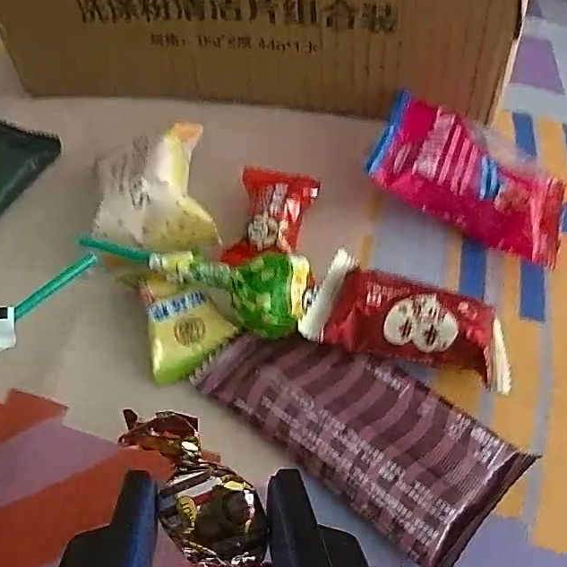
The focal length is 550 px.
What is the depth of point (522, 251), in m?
0.166
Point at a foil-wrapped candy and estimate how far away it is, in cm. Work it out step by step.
Position in the image: (210, 511)
Edges: (177, 545), (249, 483)
Size in the image = √((249 − 177)² + (545 − 483)²) = 95 px
Real size ≈ 2.0 cm
Distance from the camera = focal length × real size / size in the image = 550 × 2.0 / 95 = 11.6 cm
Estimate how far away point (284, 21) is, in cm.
18.5
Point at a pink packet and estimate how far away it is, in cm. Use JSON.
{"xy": [434, 158], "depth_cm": 16.9}
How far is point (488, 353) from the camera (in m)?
0.143
